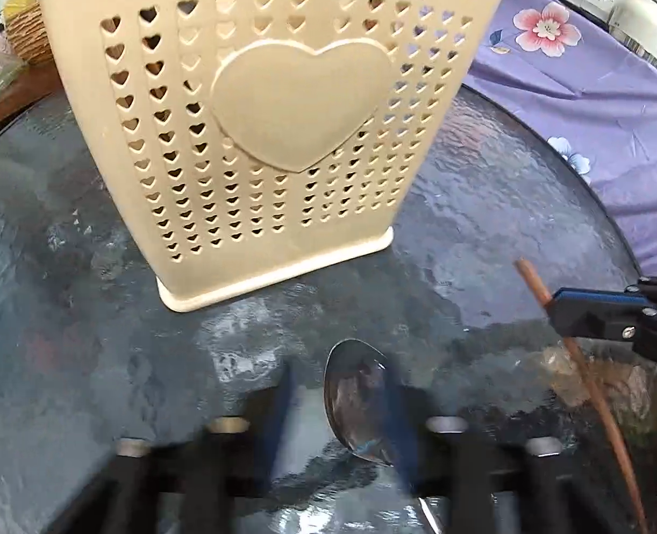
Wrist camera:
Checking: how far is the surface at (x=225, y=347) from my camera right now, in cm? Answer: 14.6 cm.
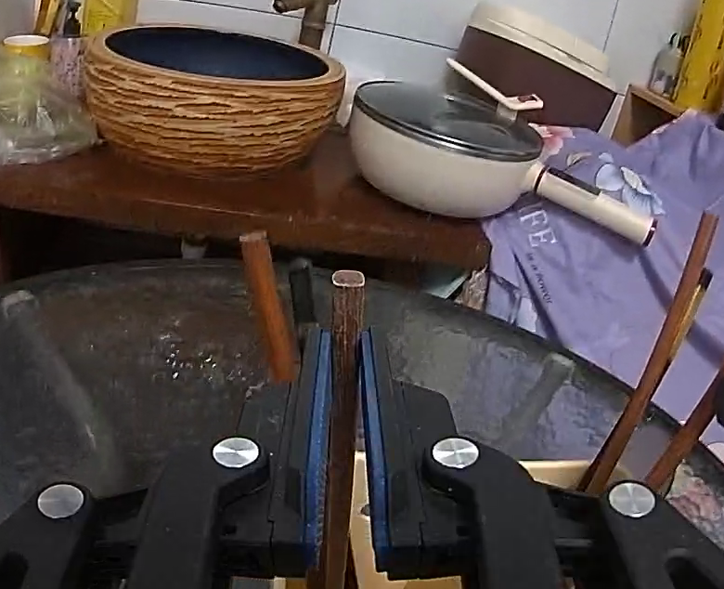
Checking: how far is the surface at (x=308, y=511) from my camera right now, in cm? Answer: 7.7 cm.
